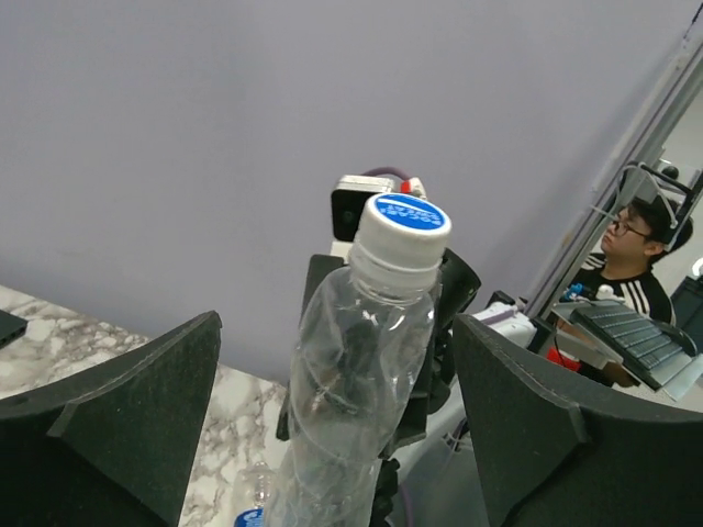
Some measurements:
Is the blue-capped Pepsi bottle at (367, 323) on the left or right of the gripper as seen in the photo? -> right
Depth reading at the blue-capped Pepsi bottle at (367, 323) (cm)? No need to be exact. -> 15
